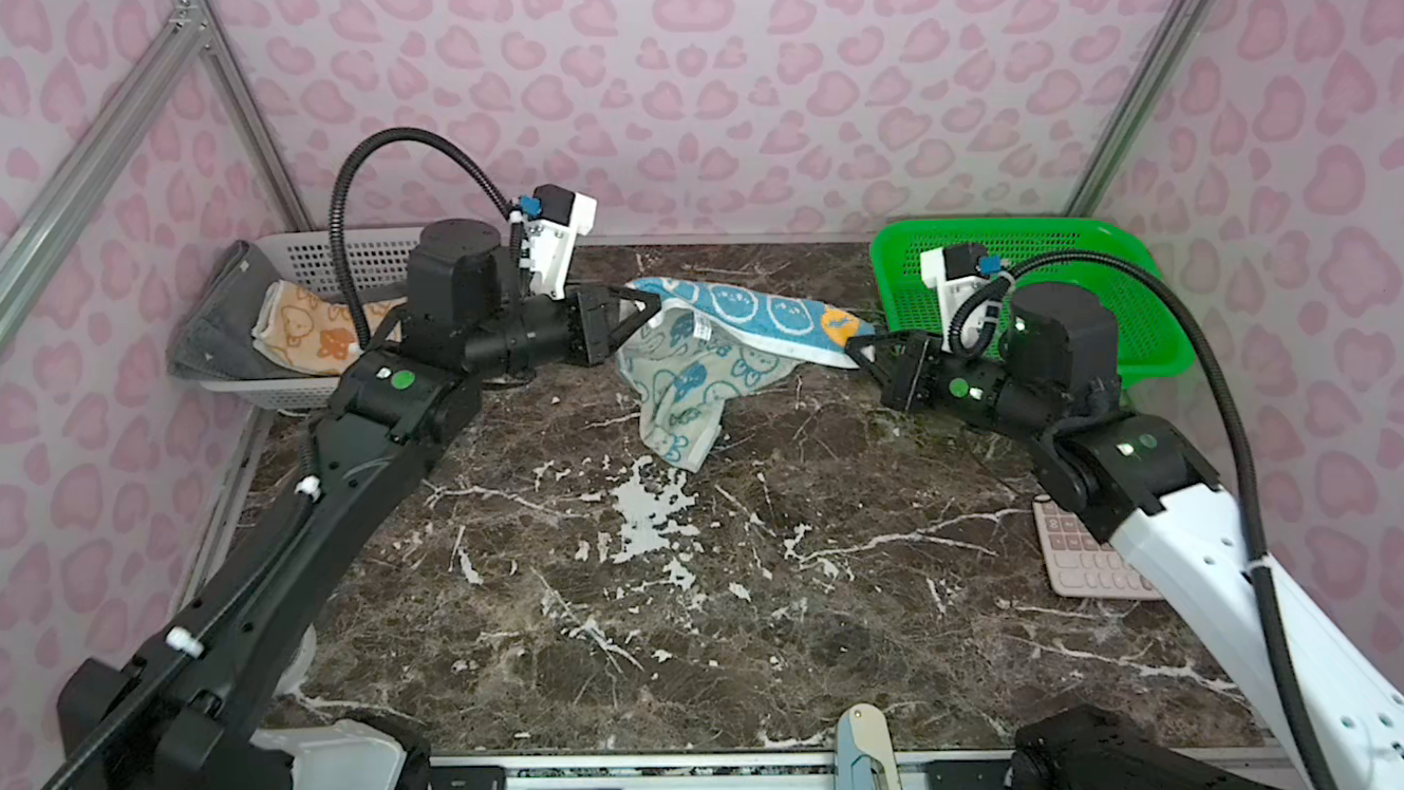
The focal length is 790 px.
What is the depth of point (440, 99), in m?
1.076
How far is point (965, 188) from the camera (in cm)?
120.6
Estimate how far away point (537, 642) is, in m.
0.851
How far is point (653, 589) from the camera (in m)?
0.885
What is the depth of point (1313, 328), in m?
0.820
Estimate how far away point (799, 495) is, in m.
0.957
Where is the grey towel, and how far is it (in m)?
(216, 337), 0.948 m
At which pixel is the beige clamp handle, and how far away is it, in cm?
(869, 731), 76.4 cm
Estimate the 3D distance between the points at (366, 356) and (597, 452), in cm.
49.1
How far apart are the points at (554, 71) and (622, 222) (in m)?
0.290
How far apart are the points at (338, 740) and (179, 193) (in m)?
0.674
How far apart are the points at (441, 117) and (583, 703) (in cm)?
76.2
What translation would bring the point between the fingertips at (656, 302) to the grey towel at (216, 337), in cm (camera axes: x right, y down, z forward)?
-52.6, 4.0, 24.5
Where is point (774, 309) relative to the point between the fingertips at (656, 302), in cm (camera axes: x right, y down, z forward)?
10.9, 0.7, 2.5
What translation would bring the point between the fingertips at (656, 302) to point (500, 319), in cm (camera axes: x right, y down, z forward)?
-12.1, 1.4, -9.6
